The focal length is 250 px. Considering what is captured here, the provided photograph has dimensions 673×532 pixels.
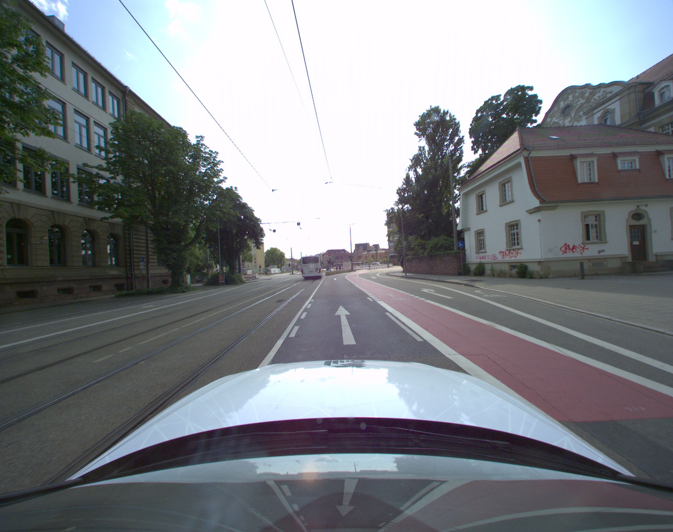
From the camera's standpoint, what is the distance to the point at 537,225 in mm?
15418

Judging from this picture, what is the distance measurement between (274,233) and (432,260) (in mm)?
18283

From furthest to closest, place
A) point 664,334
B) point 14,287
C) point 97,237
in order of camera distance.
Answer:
1. point 97,237
2. point 14,287
3. point 664,334

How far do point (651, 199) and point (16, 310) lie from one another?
37915mm

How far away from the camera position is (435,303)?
9.10 metres

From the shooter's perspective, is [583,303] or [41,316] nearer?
[583,303]

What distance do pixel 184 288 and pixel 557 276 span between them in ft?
90.0

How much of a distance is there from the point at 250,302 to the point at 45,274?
16.0m

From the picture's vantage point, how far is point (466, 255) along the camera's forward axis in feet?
77.4

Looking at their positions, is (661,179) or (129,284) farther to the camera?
(129,284)

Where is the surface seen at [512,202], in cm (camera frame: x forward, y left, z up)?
(1742, -1184, 422)

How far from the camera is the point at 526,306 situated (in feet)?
26.5

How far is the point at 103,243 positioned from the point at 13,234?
5.72 m

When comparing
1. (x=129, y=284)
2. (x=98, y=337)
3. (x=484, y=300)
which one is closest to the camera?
(x=98, y=337)

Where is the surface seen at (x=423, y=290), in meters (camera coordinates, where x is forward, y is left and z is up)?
(13.86, -4.52, -1.40)

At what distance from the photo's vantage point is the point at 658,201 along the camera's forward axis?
15.3 metres

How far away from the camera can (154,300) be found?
17.5 m

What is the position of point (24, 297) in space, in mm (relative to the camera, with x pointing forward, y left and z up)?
(15895, 20018, -2077)

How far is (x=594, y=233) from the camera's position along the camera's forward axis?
15.4 m

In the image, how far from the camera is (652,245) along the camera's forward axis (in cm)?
1521

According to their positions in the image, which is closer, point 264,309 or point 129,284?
point 264,309

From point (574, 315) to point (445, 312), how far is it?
10.3 feet

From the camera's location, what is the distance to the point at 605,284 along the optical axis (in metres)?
10.6
